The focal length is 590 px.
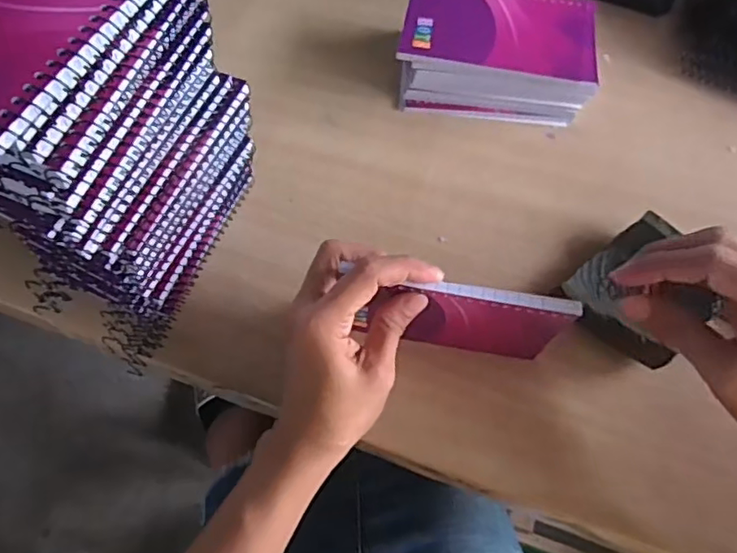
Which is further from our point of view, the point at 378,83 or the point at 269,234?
the point at 378,83

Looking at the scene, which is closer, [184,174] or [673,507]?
[184,174]

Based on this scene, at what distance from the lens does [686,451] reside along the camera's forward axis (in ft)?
1.270

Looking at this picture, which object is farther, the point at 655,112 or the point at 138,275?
the point at 655,112

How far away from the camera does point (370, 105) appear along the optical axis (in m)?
0.474

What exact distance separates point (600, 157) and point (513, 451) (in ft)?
0.775

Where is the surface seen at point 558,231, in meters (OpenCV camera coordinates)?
(0.134, -0.035, 0.447)

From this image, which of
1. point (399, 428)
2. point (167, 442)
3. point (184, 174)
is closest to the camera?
point (184, 174)

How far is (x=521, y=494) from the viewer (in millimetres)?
375

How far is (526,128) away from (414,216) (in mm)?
121

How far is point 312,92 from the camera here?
18.60 inches

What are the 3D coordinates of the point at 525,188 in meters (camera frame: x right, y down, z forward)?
(0.114, -0.067, 0.458)

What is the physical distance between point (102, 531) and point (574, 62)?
3.768 ft

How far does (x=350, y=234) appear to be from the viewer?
0.433 m

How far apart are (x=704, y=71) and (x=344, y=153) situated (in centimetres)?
29.7

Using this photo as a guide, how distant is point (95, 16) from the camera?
0.202 metres

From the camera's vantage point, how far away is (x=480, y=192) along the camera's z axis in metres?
0.453

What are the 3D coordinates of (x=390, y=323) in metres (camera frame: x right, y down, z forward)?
(0.010, 0.025, 0.339)

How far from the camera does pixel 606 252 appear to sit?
0.426 m

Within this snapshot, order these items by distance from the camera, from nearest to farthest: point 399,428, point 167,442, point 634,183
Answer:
point 399,428, point 634,183, point 167,442

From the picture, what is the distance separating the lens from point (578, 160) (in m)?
0.473

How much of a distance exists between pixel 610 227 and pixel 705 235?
0.131m

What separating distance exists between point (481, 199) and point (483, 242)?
0.036 m
